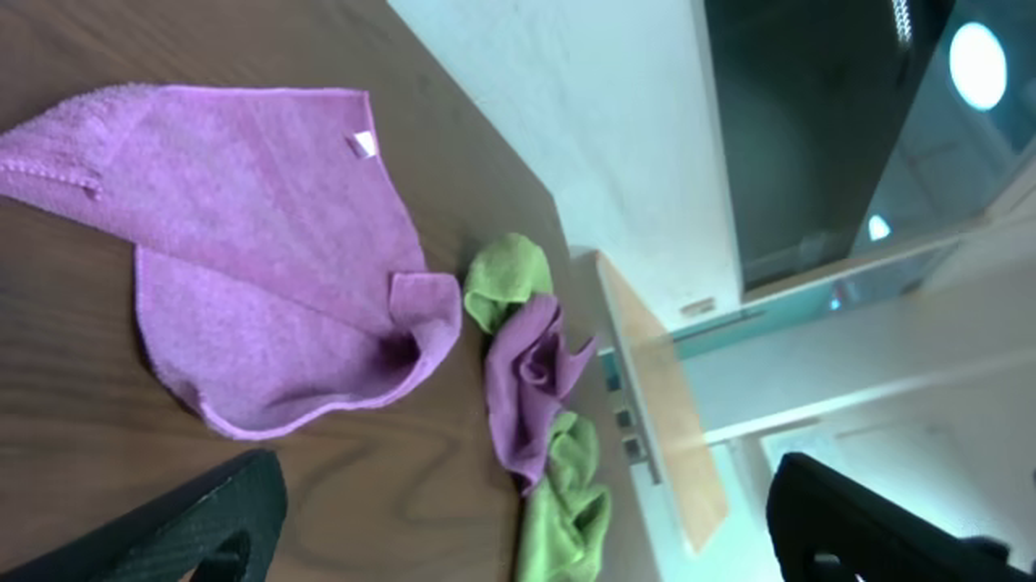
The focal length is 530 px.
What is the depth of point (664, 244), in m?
1.434
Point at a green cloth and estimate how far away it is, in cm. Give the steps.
Location: (509, 275)
Opposite edges: (482, 251), (521, 303)
Apparent size = √((521 - 482)² + (303 - 251)²) = 65 px
Physical size ≈ 6.8 cm
Depth = focal length · physical size / apparent size = 530 · 6.8 / 65 = 55.4 cm
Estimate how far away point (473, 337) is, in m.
0.533
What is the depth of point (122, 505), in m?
0.197
